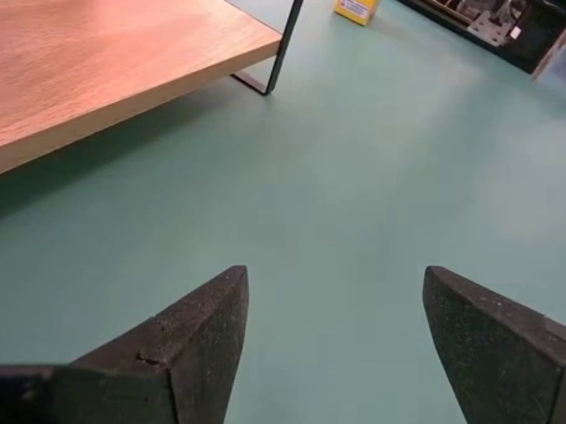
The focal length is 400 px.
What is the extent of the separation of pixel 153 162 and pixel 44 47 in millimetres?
71

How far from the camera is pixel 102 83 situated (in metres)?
0.183

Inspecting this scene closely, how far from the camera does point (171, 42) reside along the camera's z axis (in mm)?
225

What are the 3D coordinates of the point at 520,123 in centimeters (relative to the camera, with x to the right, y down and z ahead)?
(25.7, -9.6, 42.3)

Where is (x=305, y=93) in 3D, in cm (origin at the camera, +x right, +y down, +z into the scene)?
(1.8, -9.5, 32.5)

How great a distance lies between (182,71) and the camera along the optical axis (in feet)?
0.689

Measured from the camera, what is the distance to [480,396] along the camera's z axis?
77 millimetres

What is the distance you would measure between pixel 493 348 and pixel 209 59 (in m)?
0.205

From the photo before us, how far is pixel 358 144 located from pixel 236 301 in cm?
22.9

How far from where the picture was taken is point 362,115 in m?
0.329

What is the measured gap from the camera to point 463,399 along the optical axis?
0.083 m

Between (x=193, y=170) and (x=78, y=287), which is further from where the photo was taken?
(x=193, y=170)

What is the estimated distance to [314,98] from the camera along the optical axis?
1.066ft

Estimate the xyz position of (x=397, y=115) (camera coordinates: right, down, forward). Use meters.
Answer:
(0.100, -0.085, 0.348)

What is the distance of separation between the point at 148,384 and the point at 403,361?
15.7 centimetres

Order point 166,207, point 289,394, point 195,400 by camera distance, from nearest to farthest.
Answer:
point 195,400 < point 289,394 < point 166,207

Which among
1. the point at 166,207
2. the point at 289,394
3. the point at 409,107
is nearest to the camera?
the point at 289,394

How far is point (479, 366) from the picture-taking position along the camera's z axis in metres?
0.077

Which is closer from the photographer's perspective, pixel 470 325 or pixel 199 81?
pixel 470 325

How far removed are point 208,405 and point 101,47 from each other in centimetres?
18.7

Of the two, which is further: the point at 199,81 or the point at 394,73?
the point at 394,73

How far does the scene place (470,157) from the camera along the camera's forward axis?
0.338 meters

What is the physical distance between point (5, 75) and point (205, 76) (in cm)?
9.3
